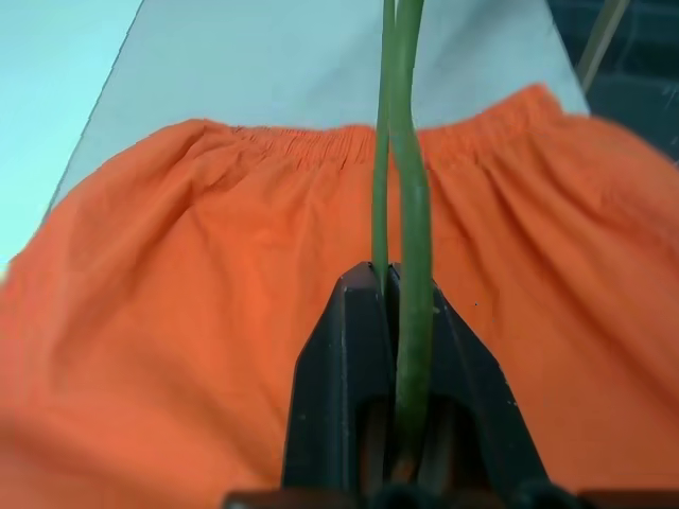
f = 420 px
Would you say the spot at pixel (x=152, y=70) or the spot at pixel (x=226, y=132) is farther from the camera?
The spot at pixel (x=152, y=70), it's more distant.

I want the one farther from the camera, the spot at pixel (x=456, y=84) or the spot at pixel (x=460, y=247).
The spot at pixel (x=456, y=84) is the farther one.

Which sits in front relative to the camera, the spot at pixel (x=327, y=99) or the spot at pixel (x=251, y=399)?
The spot at pixel (x=251, y=399) is closest.

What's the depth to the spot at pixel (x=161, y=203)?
Depth: 263 mm.

